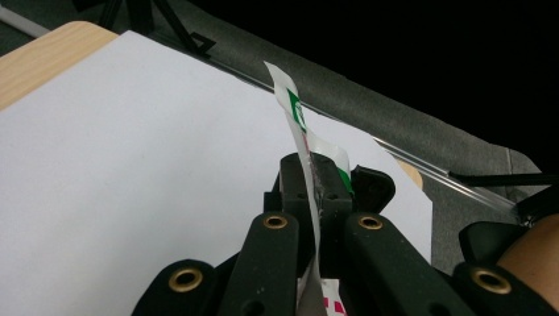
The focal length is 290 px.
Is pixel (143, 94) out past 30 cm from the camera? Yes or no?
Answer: Yes.
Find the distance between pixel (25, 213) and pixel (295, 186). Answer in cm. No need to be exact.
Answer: Estimated: 29 cm.
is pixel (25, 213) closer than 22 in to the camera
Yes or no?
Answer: Yes.
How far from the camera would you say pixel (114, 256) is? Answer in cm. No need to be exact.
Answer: Estimated at 26 cm.
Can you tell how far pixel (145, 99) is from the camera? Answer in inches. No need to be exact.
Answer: I'd say 15 in.
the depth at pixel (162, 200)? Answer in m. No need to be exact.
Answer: The depth is 0.30 m.
